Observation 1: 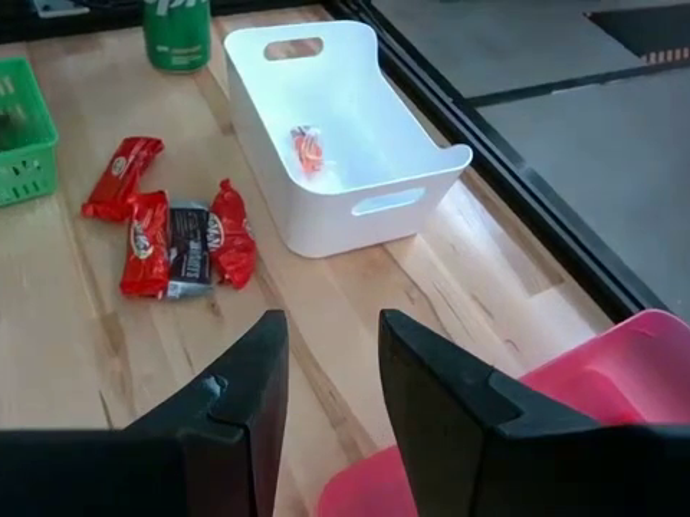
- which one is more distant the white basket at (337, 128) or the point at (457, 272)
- The white basket at (337, 128) is more distant.
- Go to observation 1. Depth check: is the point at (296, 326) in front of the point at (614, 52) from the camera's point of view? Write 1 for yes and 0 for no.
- 1
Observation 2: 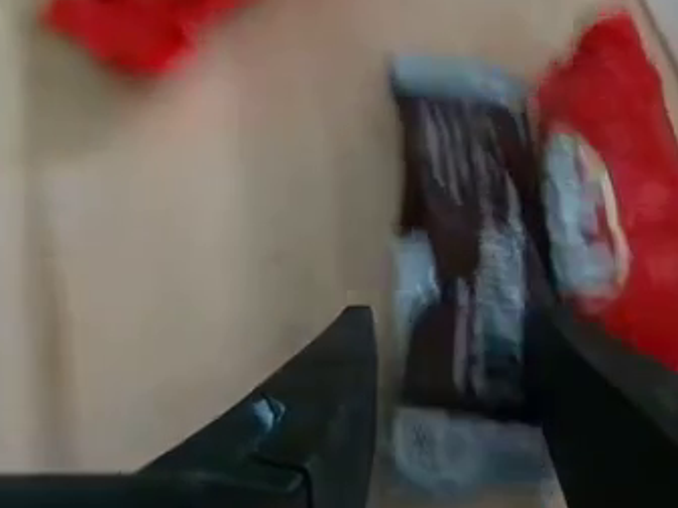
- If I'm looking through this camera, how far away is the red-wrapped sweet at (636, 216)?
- I'd say 111 millimeters.
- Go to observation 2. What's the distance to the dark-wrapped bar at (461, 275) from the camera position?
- Depth: 109 millimeters.
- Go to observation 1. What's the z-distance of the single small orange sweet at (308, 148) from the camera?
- About 397 millimeters from the camera.
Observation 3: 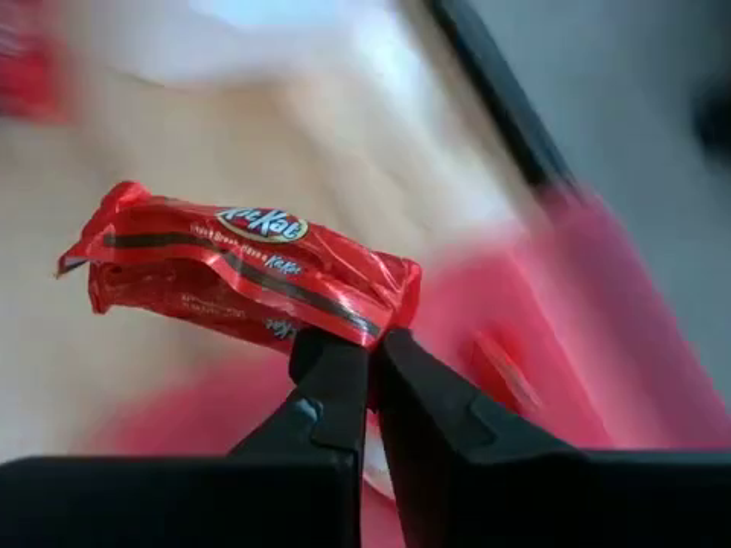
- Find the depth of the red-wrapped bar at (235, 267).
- Its depth is about 99 millimeters.
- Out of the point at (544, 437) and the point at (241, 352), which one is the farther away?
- the point at (241, 352)
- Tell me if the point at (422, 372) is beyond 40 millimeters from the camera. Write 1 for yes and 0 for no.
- 1
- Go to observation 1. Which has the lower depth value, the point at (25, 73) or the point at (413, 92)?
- It looks like the point at (25, 73) is nearer.
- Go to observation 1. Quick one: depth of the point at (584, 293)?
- I'd say 390 millimeters.
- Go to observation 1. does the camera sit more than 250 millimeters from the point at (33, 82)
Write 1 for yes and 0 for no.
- 1
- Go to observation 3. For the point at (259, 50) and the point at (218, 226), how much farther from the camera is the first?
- Close to 153 millimeters.
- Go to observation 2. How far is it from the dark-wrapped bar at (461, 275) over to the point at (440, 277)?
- That's roughly 3 millimeters.
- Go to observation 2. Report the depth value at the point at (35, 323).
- 116 millimeters.
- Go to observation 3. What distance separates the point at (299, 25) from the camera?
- Around 246 millimeters.
